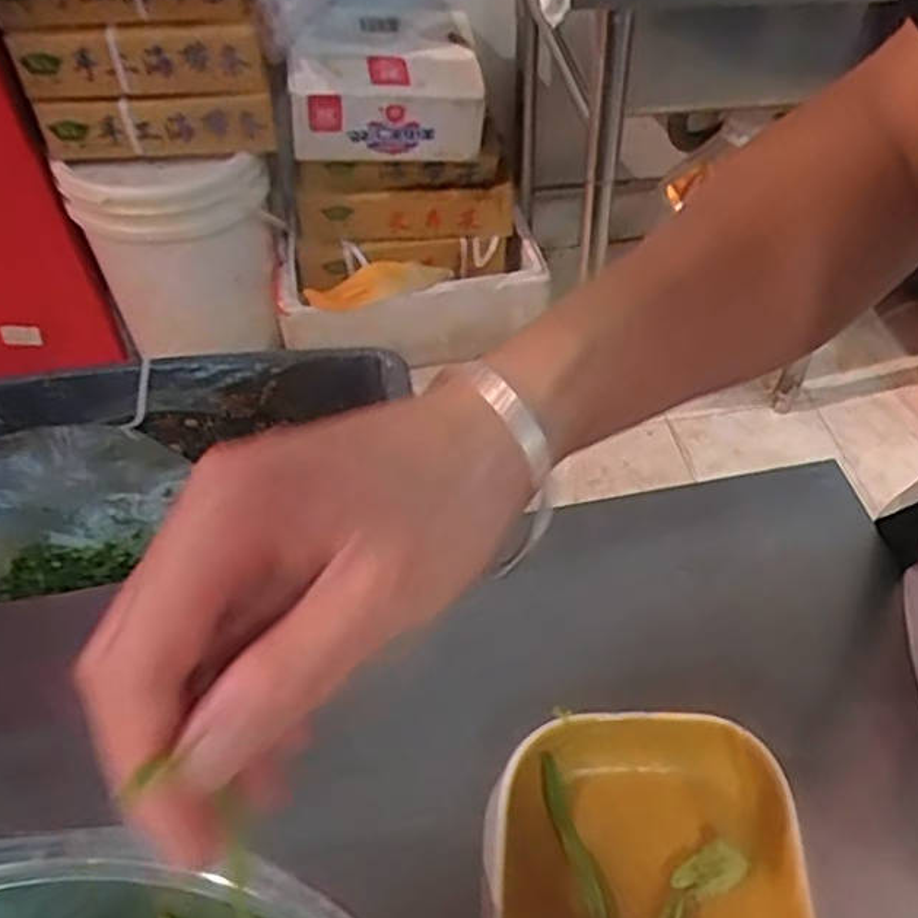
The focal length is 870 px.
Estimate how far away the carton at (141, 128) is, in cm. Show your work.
Edge pixels: (40, 132), (274, 125)
Real span ≈ 34.3 cm
Span in pixels = √((274 − 40)² + (132 − 125)²) = 234 px
Distance from the camera = focal length × real span ÷ span in pixels = 870 × 34.3 ÷ 234 = 127.5 cm
